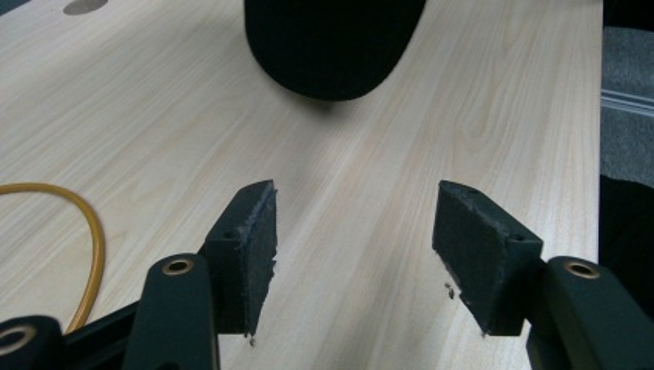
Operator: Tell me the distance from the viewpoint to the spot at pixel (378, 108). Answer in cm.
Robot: The camera is 23.7 centimetres from the spot at pixel (378, 108).
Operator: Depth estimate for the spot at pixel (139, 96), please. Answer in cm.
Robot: Roughly 26.9 centimetres.
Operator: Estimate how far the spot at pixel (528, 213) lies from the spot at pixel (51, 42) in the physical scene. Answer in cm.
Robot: Straight line: 44.4 centimetres.
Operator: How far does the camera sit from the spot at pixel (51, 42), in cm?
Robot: Looks like 33.3 centimetres.
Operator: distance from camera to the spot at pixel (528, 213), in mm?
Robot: Its depth is about 178 millimetres.
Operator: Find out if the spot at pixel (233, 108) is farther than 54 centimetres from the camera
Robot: No.
